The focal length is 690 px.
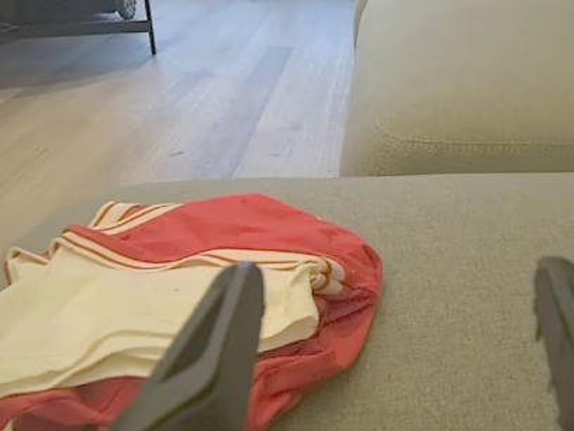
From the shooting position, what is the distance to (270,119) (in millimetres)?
1887

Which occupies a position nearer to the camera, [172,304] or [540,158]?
[172,304]

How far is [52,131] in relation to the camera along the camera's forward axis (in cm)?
183.8

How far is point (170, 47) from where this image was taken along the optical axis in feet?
8.573

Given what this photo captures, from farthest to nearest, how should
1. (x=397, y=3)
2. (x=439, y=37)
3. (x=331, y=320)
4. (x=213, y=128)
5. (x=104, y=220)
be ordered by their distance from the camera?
1. (x=213, y=128)
2. (x=397, y=3)
3. (x=439, y=37)
4. (x=104, y=220)
5. (x=331, y=320)

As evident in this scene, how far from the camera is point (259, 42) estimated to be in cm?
268.5

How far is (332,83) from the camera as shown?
216.8 cm

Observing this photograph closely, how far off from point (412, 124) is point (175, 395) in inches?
27.50

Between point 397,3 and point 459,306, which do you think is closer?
point 459,306

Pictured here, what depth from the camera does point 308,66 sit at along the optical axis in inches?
91.74

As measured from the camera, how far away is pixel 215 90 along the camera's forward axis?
211.2 cm

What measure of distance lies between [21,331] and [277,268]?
0.114 m

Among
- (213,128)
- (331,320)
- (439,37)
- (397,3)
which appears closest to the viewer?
(331,320)

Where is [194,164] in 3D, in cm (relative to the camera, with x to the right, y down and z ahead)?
(-20.0, -11.6, 160.0)

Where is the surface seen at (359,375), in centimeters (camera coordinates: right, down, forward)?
(3.4, 7.4, 31.6)

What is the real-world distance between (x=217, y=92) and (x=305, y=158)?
60.3 cm

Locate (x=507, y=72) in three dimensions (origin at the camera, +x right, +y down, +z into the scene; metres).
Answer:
(0.272, -0.178, 0.822)

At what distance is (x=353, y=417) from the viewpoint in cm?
29.5

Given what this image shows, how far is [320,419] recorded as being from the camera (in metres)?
0.296

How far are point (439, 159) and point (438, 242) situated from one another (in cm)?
31.7

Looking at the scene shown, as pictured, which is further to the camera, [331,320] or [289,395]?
[331,320]

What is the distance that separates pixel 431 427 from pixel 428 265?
13.0 centimetres

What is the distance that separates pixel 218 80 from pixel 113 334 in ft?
6.548
